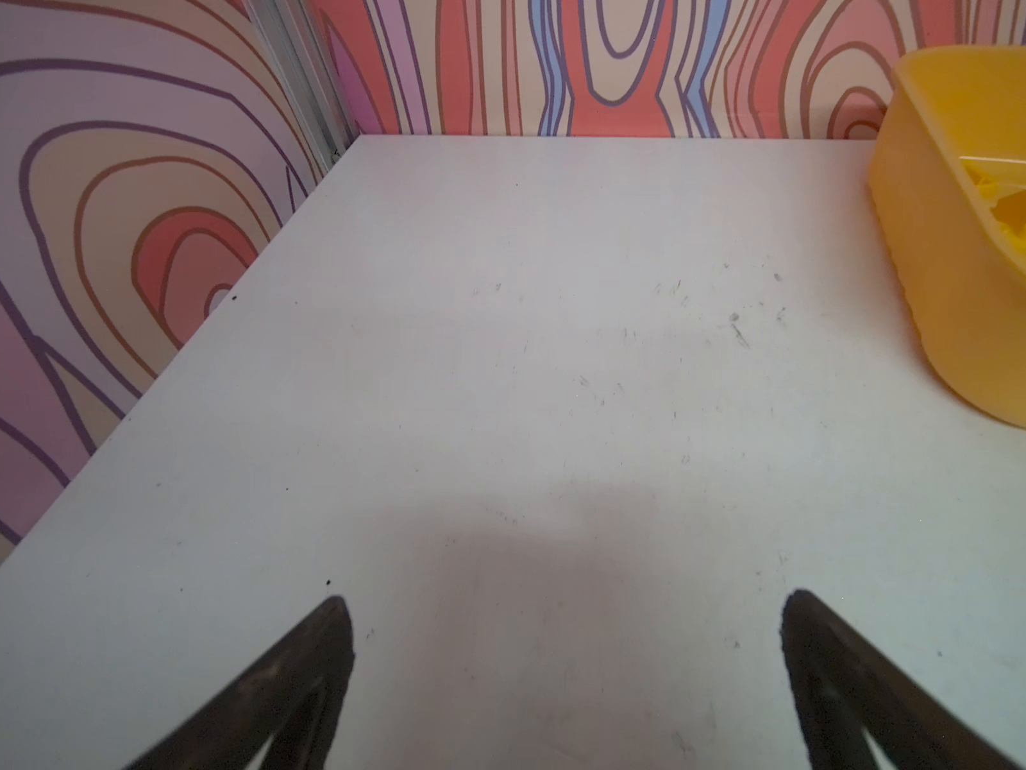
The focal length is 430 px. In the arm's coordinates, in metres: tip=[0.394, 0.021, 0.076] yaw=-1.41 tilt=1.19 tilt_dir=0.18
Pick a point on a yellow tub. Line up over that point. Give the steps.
Yellow tub: at (1009, 373)
Where the gripper would land: (565, 681)
Offset right in the image ~ 0.177 m
Offset up in the image ~ 0.089 m
Image right, in the arm's axes = (cos(yaw), sin(yaw)) = (cos(-1.41), sin(-1.41)) = (0.160, -0.987)
Image up, in the arm's axes = (-sin(yaw), cos(yaw)) = (0.987, 0.160)
Move = offset right * image right + offset up * image up = 0.177 * (0.160, -0.987) + 0.089 * (0.987, 0.160) = (0.116, -0.160) m
Goal = tip + move = (0.394, 0.021) + (0.116, -0.160) = (0.510, -0.139) m
Length of the move = sqrt(0.116**2 + (-0.160)**2) = 0.198 m
Lined up to begin with (within 0.02 m)? 0.198 >= 0.02, so no
